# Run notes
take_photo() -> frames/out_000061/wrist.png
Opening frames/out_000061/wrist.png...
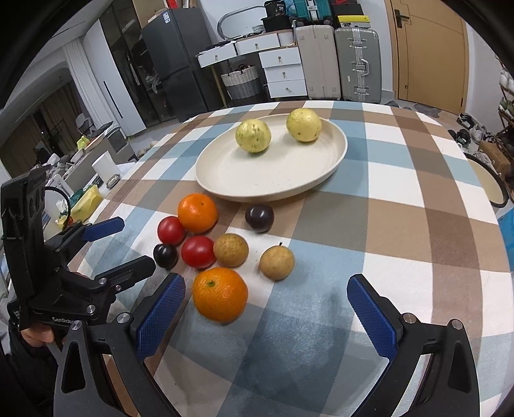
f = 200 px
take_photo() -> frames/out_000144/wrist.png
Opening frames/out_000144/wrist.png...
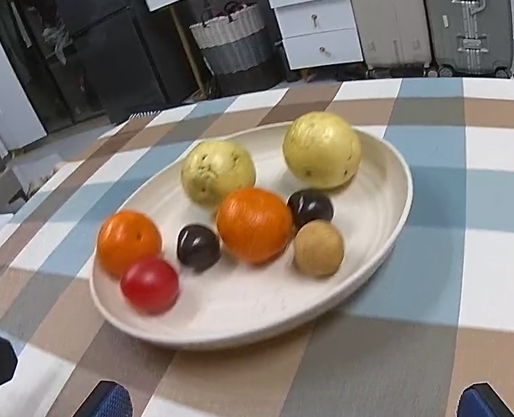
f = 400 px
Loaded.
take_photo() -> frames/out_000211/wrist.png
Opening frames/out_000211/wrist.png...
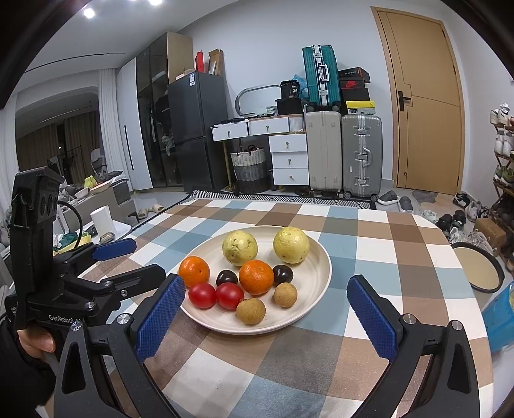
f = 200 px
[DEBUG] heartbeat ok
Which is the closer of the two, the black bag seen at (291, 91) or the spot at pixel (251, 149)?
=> the black bag seen at (291, 91)
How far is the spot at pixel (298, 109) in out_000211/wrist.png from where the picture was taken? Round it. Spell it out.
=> one hundred fifty-eight centimetres
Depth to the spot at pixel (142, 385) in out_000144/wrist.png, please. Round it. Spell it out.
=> eighteen centimetres
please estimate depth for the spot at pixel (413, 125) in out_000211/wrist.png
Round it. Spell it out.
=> one hundred fifty centimetres
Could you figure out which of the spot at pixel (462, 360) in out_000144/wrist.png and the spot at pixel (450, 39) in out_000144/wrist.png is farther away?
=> the spot at pixel (450, 39) in out_000144/wrist.png
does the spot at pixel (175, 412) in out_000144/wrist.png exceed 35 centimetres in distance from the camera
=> nope
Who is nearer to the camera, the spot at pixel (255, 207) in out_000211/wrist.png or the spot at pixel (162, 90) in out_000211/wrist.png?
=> the spot at pixel (255, 207) in out_000211/wrist.png
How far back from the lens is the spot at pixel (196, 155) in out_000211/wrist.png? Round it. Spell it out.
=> two hundred nine centimetres
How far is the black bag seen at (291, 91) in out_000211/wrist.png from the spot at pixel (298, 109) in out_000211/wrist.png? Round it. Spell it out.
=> twenty centimetres
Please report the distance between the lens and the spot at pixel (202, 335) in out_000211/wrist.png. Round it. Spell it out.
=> eighteen centimetres
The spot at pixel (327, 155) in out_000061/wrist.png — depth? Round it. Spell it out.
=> twenty-three centimetres
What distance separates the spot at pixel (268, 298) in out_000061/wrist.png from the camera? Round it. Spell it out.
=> fourteen centimetres
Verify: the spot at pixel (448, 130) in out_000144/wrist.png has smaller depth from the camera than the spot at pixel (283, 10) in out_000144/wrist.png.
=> yep
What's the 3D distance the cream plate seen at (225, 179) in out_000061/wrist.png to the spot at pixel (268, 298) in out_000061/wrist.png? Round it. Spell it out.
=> sixteen centimetres
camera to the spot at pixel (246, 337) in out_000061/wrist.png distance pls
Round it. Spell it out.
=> thirteen centimetres
